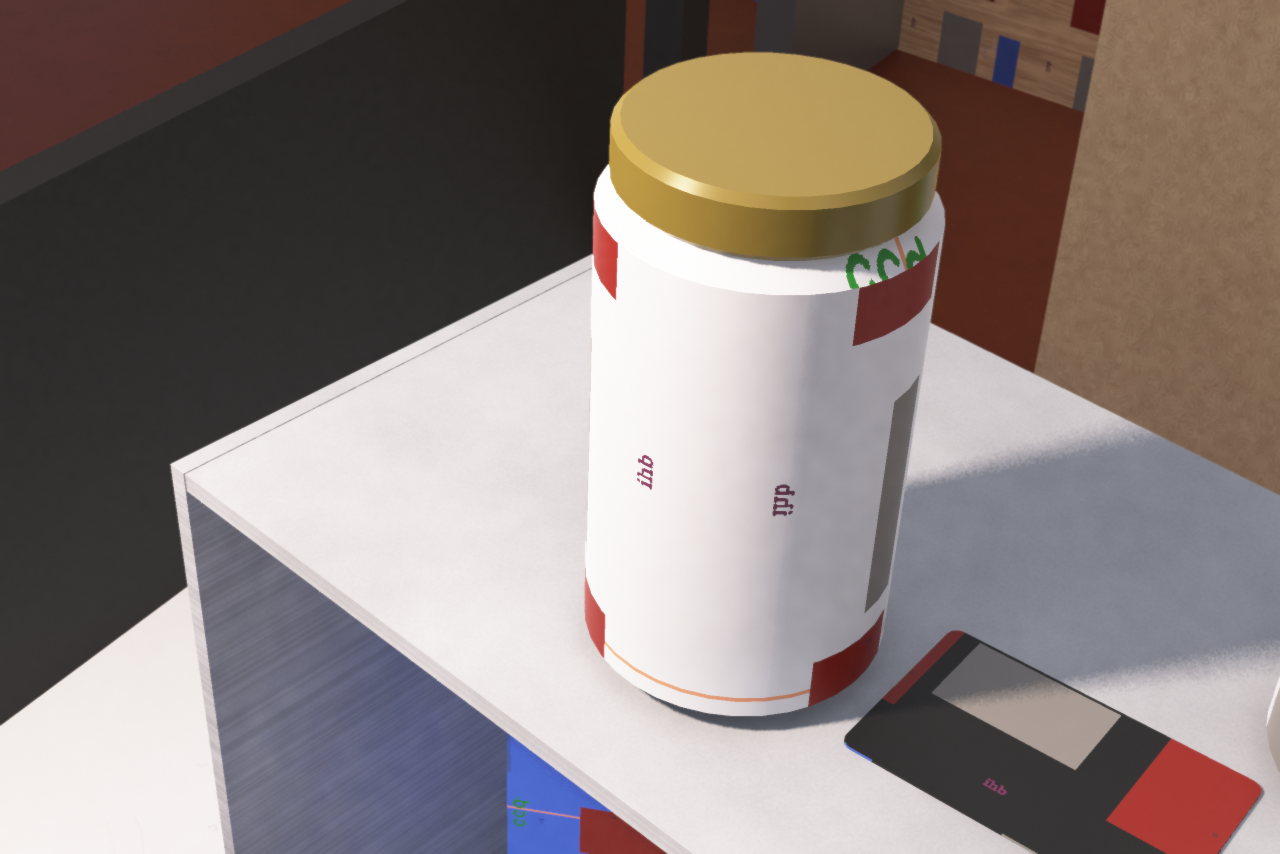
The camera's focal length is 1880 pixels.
How far away does the card at column 1047, row 759 sit from the point where this was shot? Reply in plain English.
Answer: Along the camera's viewing axis, the card at column 1047, row 759 is 17.8 in out.
I need to know if the jar at column 755, row 375 is closer than 7.1 in to the camera. Yes or no?
Answer: No.
depth of pixel column 824, row 218
Reply in plain English.
Answer: In this image, the depth of pixel column 824, row 218 is roughly 14.8 in.
What is the Euclidean distance between the jar at column 755, row 375 and the card at column 1047, row 759? Reply in plain English.
Answer: The jar at column 755, row 375 and the card at column 1047, row 759 are 5.1 in apart.
Guess how far pixel column 1090, row 832 is from the lens. Reply in plain English.
Answer: By my estimate, pixel column 1090, row 832 is 17.0 in from the camera.
Depth difference? pixel column 312, row 607 vs. pixel column 846, row 307. Reply in plain English.
Answer: How much farther pixel column 312, row 607 is than pixel column 846, row 307 from the camera: 8.3 in.
Figure out whether pixel column 482, row 723 or pixel column 882, row 476 is nearer the camera. Reply in plain English.
Answer: Of pixel column 882, row 476 and pixel column 482, row 723, the camera is closer to pixel column 882, row 476.
How far is it from pixel column 882, row 476 over to pixel column 1090, row 832? Reply in plain English.
Answer: From pixel column 882, row 476 to pixel column 1090, row 832 it is 3.8 in.
